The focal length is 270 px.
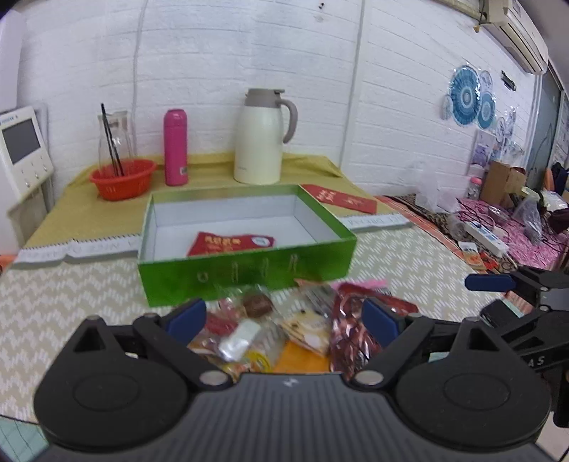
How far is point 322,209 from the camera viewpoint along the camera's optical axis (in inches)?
16.99

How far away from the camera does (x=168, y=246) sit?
0.395m

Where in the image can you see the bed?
[522, 249]

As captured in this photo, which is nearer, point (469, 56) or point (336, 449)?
point (336, 449)

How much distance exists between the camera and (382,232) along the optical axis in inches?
20.74

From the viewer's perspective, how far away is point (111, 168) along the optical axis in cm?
50.6

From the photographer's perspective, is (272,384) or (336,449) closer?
(336,449)

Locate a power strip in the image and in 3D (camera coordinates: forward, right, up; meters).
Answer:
[487, 236], at (0.746, 0.682, 0.001)

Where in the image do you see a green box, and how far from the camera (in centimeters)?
(245, 267), 30.0 centimeters

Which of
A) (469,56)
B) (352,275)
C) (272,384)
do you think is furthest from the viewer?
(469,56)

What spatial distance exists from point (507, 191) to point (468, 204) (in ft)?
1.118

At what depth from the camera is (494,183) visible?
3.840 ft

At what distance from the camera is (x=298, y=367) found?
0.721 feet

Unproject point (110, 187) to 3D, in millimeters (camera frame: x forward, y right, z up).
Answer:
(488, -413, 110)

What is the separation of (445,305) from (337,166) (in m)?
0.663

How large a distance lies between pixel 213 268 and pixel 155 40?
0.650 m

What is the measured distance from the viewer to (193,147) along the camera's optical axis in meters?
0.689

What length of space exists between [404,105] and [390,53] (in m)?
0.214

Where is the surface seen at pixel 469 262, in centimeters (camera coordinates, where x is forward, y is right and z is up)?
(59.9, 47.6, -7.1)

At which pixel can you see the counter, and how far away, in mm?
(71, 305), 247 mm

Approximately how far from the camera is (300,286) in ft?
1.084
